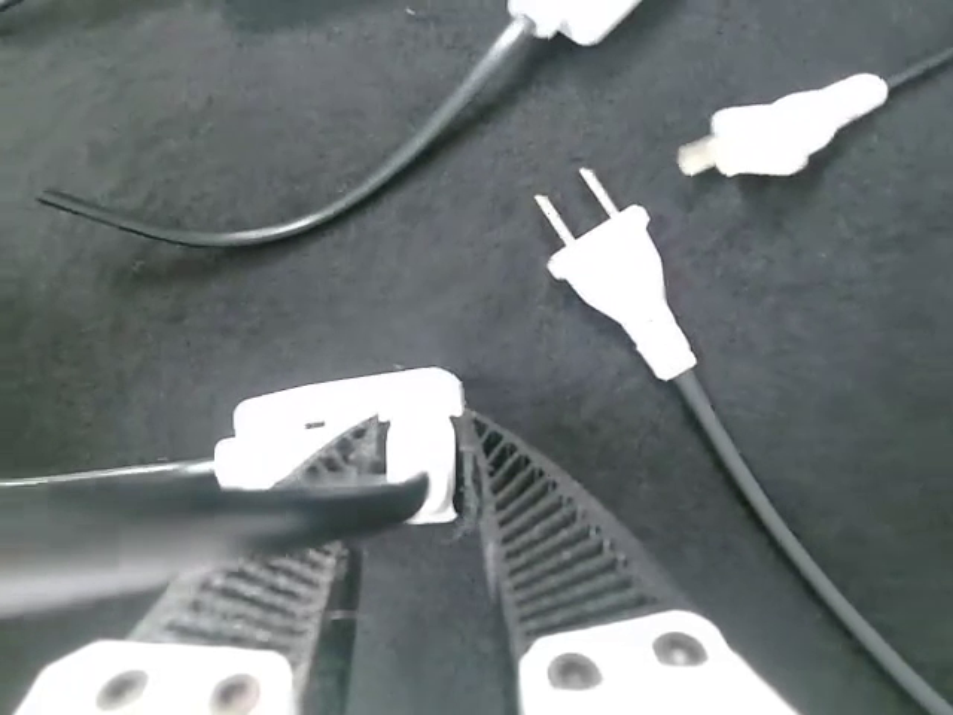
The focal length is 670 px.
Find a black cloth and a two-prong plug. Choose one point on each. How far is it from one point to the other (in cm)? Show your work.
Black cloth: at (200, 112), depth ≈ 18.8 cm
Two-prong plug: at (611, 264), depth ≈ 16.9 cm
Offset in the image plane ≈ 12.0 cm
Depth offset = 18.8 - 16.9 = 1.9 cm
Straight-line distance = √(offset in the image plane² + depth offset²) = √(12.0² + 1.9²) = 12.1 cm
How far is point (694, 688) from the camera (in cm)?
7.5
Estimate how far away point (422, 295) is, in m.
0.178
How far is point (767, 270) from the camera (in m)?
0.175
